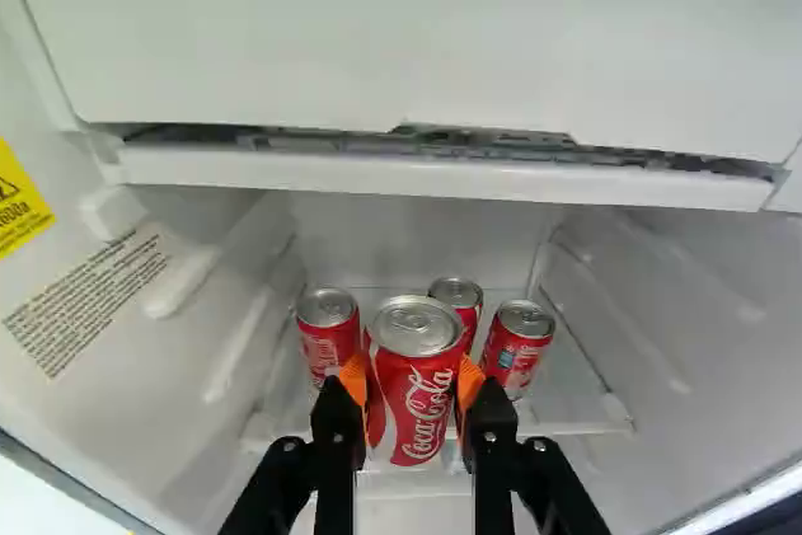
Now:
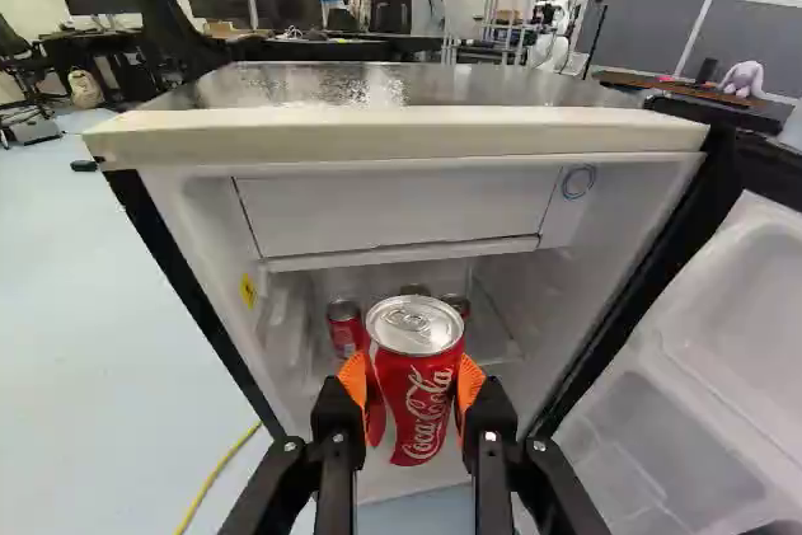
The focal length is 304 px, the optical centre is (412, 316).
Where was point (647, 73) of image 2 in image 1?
hidden
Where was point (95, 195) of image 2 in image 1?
hidden
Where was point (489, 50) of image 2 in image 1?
hidden
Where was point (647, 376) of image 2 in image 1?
out of view
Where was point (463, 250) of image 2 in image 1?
[603, 185]
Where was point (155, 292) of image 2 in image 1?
hidden
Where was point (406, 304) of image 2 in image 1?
moved
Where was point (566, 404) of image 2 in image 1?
out of view
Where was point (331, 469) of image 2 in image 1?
on the gripper
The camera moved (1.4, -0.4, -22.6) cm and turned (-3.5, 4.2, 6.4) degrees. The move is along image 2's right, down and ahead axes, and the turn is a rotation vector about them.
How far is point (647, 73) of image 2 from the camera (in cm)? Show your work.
Match in image 1: hidden, so can't triangulate
Depth by eye ≈ 237.7 cm
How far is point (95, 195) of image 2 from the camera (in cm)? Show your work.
Match in image 1: hidden, so can't triangulate
Depth by eye ≈ 198.1 cm
